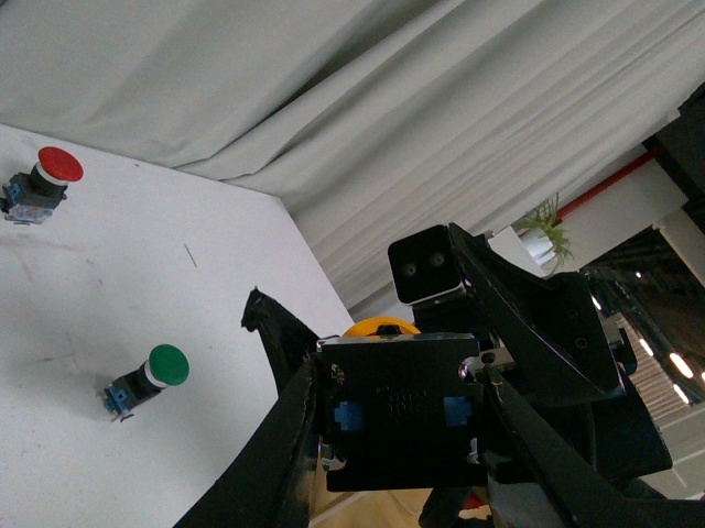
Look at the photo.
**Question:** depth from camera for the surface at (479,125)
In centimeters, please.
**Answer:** 93.8 centimeters

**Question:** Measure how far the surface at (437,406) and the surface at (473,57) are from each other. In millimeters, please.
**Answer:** 862 millimeters

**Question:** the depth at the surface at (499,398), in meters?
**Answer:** 0.085 meters

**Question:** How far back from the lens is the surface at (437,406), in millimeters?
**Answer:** 88 millimeters

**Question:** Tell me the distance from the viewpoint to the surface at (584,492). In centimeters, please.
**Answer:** 6.4 centimeters

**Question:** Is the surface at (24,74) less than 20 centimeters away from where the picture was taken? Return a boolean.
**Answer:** false

